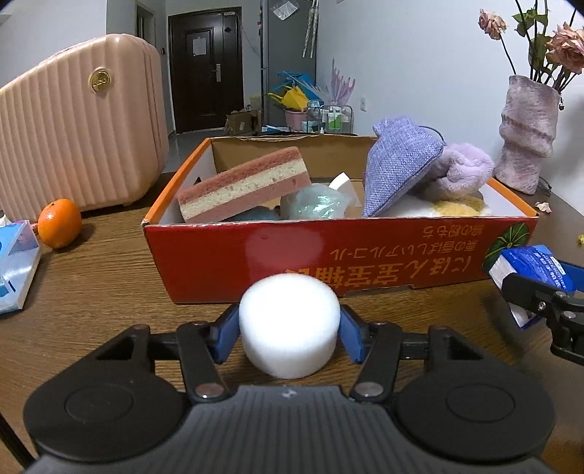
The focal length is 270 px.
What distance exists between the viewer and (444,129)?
34.98 inches

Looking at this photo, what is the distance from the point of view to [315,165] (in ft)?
1.19

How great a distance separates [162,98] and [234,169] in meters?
0.28

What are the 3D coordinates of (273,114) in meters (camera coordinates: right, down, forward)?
(-0.184, -1.364, 2.640)

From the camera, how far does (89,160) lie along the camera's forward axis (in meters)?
0.26

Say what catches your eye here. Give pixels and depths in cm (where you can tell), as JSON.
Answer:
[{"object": "pink ribbed suitcase", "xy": [73, 127], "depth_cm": 22.9}, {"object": "pale green bag", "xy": [313, 204], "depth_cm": 21.5}, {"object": "blue-and-white tissue pack", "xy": [14, 263]}, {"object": "red cardboard box", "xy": [328, 255], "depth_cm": 17.0}, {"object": "lilac plush", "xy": [460, 171], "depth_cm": 18.5}, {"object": "purple fabric pouch", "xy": [401, 164], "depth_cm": 19.4}]

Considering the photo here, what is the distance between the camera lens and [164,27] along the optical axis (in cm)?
282.9

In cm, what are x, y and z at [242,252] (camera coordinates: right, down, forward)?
(-2.9, 0.5, 16.3)

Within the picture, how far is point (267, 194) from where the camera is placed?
0.20m

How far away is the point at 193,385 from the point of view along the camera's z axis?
0.06 m

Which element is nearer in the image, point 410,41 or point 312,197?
point 312,197

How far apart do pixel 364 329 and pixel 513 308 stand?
0.388 ft

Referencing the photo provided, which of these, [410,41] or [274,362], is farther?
[410,41]

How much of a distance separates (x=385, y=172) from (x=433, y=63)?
3.465ft

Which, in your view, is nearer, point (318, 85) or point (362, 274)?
point (362, 274)

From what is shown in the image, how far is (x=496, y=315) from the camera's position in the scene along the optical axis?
17.4 cm

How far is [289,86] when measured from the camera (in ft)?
7.41

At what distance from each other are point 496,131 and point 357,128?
1185mm
